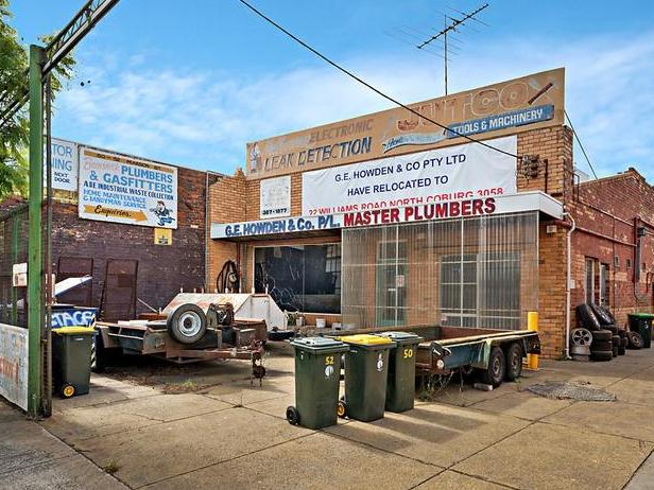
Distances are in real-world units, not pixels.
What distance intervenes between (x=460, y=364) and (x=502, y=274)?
3.74 metres

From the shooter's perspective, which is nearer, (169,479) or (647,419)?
(169,479)

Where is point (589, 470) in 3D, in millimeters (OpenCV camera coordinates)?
(2377, 2042, 5080)

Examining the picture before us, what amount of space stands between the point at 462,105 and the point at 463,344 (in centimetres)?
747

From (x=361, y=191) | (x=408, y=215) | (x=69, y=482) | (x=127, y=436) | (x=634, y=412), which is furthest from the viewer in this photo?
(x=361, y=191)

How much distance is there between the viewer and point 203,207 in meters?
17.4

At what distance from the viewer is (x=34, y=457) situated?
528cm

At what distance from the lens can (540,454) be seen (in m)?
5.50

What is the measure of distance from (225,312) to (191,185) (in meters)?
7.54

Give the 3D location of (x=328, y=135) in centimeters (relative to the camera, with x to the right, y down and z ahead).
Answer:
(4, -328, 1648)

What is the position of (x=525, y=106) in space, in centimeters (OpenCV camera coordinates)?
(448, -314, 1267)

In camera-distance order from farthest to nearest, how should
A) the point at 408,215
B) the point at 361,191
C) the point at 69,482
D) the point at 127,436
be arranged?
the point at 361,191
the point at 408,215
the point at 127,436
the point at 69,482

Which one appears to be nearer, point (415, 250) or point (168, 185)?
point (415, 250)

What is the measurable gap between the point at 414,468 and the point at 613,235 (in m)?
13.0

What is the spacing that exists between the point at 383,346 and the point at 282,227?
8.85m

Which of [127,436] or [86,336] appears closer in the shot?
[127,436]

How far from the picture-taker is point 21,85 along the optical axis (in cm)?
842

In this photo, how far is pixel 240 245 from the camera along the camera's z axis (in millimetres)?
17812

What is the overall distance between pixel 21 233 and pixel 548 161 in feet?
33.9

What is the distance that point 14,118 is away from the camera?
9.15 metres

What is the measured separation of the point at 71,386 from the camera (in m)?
7.80

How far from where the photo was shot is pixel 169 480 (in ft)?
15.4

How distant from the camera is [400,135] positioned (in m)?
14.9
